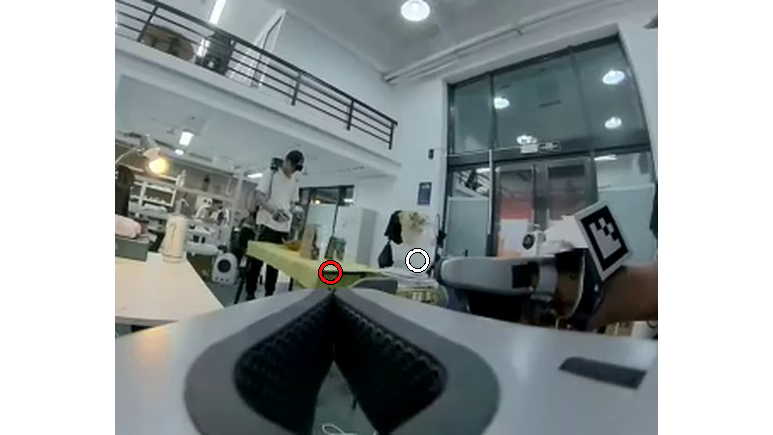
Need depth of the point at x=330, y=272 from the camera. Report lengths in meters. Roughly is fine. 1.7
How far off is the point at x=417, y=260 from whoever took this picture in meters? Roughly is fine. 4.7
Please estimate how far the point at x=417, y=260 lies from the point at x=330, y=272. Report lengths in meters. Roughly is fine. 3.2
